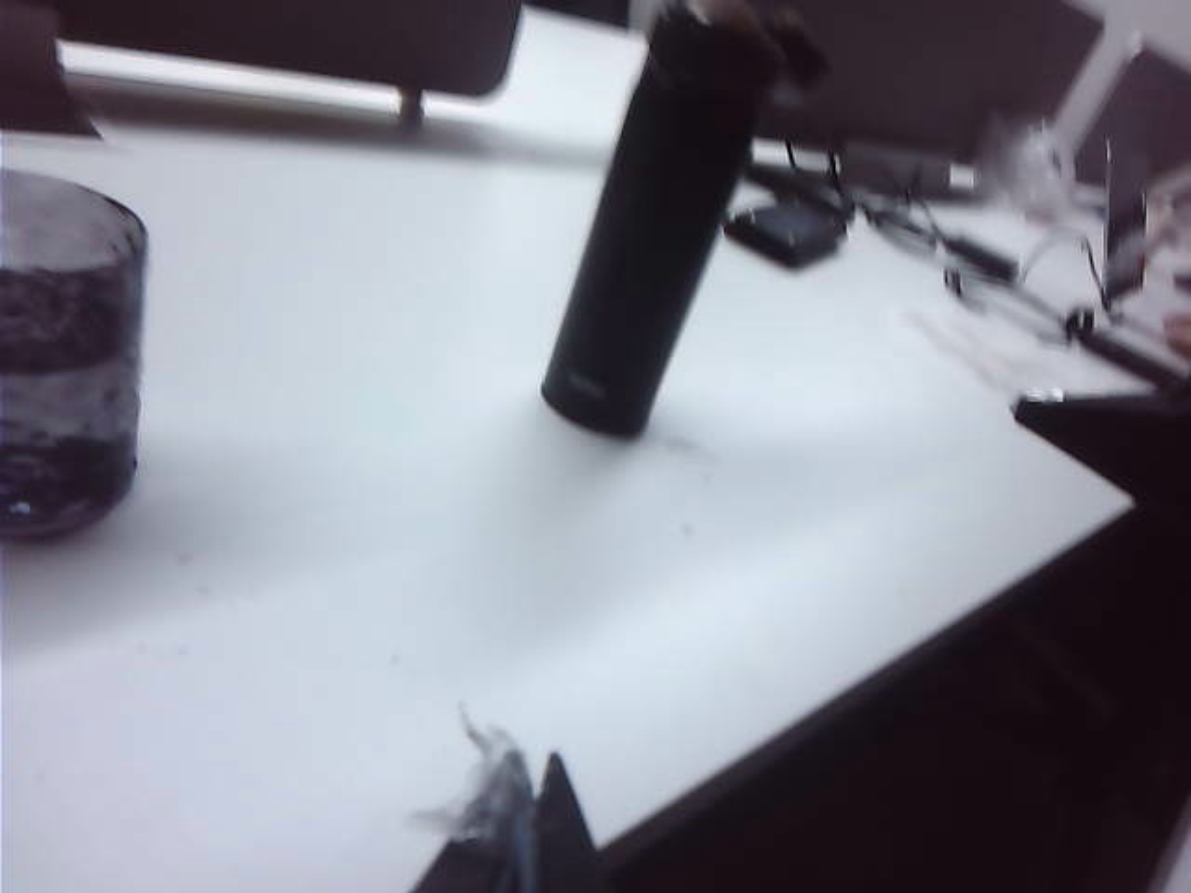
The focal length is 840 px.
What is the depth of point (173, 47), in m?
0.666
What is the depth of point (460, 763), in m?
0.269
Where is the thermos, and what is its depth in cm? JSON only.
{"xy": [657, 224], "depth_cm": 40.9}
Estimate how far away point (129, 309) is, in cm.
27.4
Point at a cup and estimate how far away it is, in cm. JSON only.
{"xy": [66, 356], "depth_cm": 25.8}
